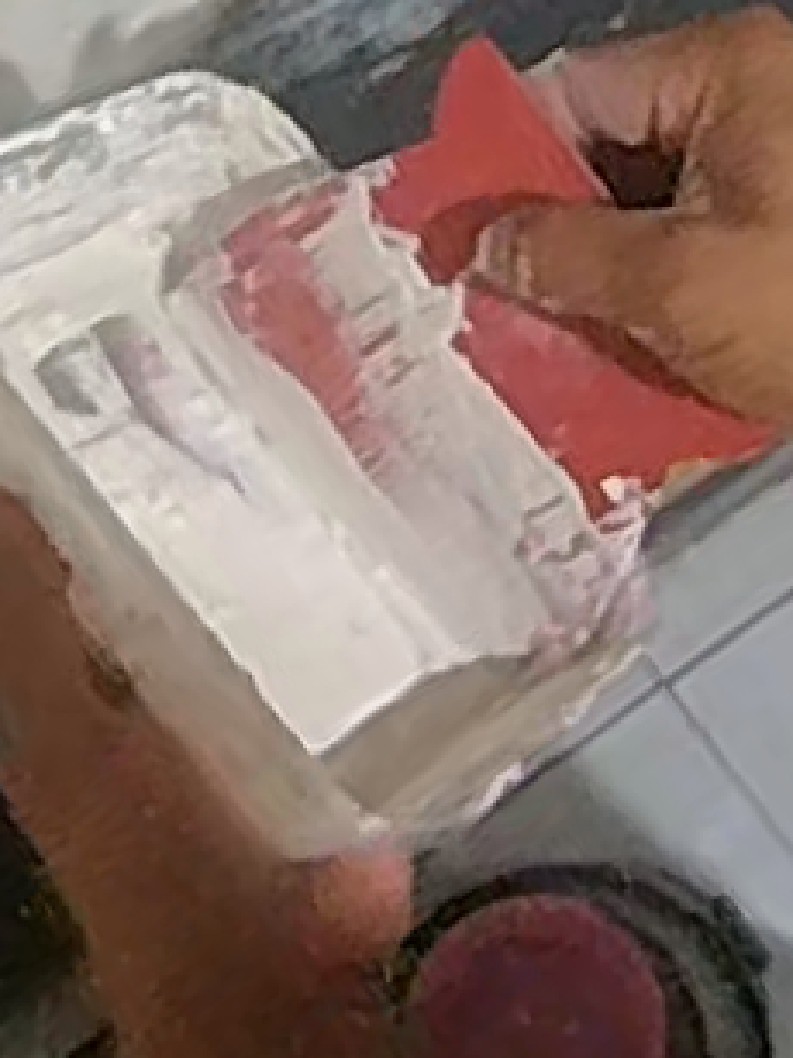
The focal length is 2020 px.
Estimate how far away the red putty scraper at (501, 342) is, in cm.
45.3
